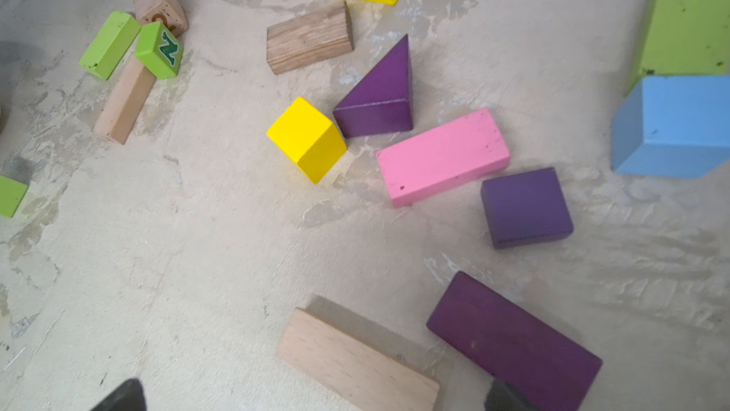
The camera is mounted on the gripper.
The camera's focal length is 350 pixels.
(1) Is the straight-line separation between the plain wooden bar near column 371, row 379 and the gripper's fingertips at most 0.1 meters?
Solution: Yes
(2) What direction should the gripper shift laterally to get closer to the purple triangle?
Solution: Right
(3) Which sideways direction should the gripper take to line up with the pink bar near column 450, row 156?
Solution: Right
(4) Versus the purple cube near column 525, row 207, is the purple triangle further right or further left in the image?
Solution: Left
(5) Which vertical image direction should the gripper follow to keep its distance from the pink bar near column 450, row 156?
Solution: Down
